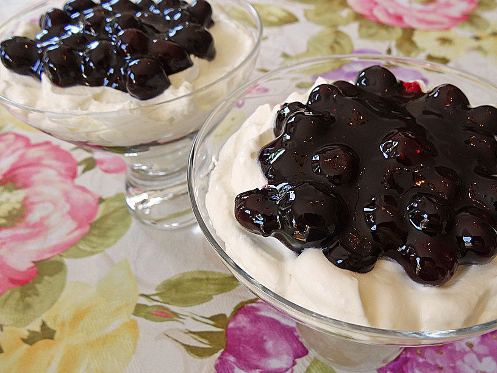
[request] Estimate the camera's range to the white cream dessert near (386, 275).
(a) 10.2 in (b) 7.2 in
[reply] b
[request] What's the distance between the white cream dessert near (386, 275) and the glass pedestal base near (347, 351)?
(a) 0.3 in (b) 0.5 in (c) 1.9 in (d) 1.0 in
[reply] c
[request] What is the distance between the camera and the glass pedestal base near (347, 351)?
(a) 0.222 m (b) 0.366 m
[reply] a
